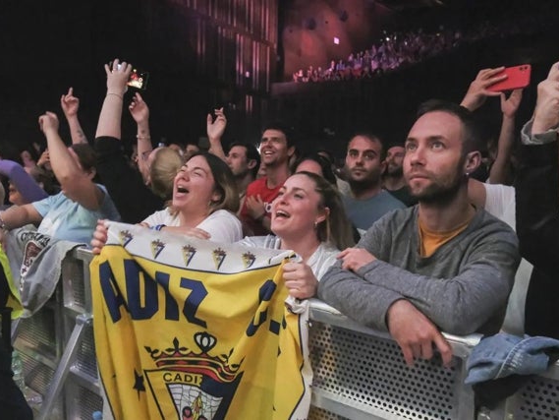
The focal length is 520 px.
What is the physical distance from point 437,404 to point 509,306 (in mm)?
825

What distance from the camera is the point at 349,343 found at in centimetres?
154

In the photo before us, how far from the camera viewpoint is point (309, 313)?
1.59 meters

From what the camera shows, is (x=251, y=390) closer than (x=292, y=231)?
Yes

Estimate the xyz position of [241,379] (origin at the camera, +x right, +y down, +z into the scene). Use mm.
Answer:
(-134, 592, 1827)

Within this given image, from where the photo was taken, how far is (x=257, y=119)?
14218 millimetres

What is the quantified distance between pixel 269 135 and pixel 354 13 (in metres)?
12.7

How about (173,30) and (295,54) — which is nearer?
(173,30)

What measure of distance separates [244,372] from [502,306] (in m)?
0.88

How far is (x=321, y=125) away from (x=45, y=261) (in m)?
9.22

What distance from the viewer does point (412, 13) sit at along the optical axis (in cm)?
1409

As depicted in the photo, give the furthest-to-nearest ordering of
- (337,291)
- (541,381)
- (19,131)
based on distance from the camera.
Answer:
(19,131) > (337,291) > (541,381)

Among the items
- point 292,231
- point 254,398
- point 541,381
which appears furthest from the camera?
point 292,231

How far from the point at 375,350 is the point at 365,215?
1.68 m

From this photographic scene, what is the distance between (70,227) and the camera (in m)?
3.01

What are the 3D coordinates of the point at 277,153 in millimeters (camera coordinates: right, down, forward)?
(-13, -380, 3530)

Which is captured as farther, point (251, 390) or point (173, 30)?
point (173, 30)

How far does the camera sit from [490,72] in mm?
1907

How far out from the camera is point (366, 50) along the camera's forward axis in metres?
14.1

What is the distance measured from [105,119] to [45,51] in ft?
25.5

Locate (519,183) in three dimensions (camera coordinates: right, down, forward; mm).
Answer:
(682, -76, 1469)

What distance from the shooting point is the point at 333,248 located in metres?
2.30

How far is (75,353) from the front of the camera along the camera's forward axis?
2303mm
